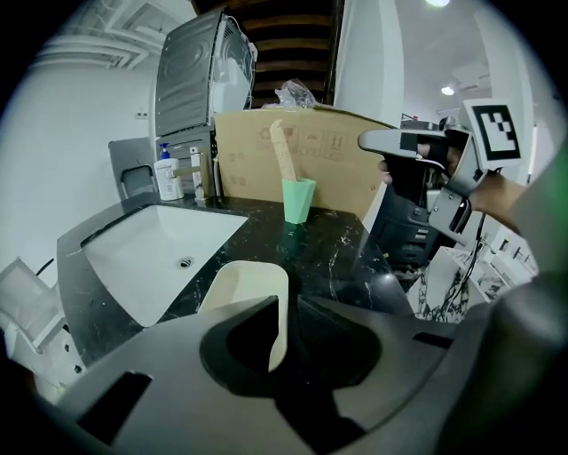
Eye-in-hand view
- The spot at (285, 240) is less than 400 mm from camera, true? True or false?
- True.
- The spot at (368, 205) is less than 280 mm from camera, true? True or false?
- False.
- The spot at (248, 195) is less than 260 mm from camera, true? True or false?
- False.
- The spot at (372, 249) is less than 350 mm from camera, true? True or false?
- True.
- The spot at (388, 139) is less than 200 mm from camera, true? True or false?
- True.
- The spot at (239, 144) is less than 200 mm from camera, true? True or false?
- False.
